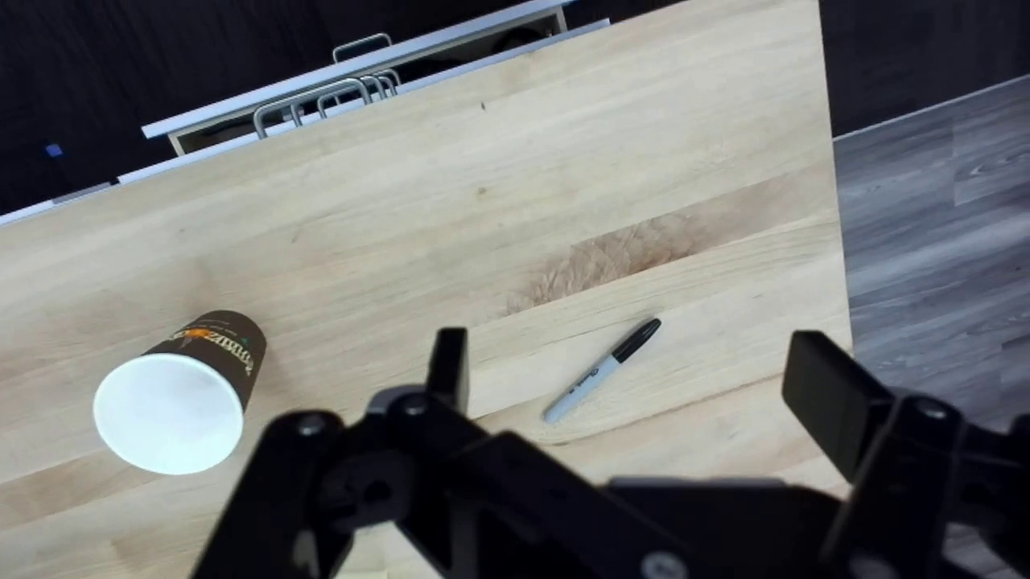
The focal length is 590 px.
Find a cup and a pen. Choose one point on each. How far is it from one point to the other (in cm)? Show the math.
Cup: pixel (170, 415), depth ≈ 38.7 cm
Pen: pixel (600, 372), depth ≈ 52.3 cm
Gap in the image plane ≈ 30.1 cm
Depth gap = 52.3 - 38.7 = 13.6 cm
Straight-line distance = √(gap in the image plane² + depth gap²) = √(30.1² + 13.6²) = 33.0 cm
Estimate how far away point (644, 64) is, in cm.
44.7
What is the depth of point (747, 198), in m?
0.493
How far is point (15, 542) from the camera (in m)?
0.522
